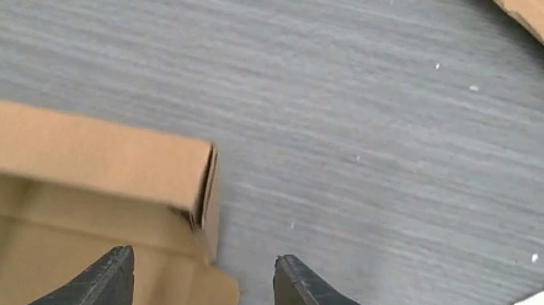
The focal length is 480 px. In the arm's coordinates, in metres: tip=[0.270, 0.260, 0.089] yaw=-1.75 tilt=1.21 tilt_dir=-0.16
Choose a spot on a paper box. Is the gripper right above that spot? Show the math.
Paper box: at (0, 217)
Where the gripper would land: (215, 298)
Gap right in the picture: about -0.105 m
Gap up in the picture: about 0.039 m
Picture right, in the arm's axes = (cos(yaw), sin(yaw)) = (cos(-1.75), sin(-1.75)) = (-0.178, -0.984)
Picture up, in the arm's axes = (-sin(yaw), cos(yaw)) = (0.984, -0.178)
Move = gap right * picture right + gap up * picture up = -0.105 * (-0.178, -0.984) + 0.039 * (0.984, -0.178) = (0.057, 0.096) m
Target = tip + move = (0.270, 0.260) + (0.057, 0.096) = (0.327, 0.356) m
Length of the move = sqrt(0.057^2 + 0.096^2) = 0.112 m
Lined up (within 0.02 m)? 0.112 >= 0.02, so no
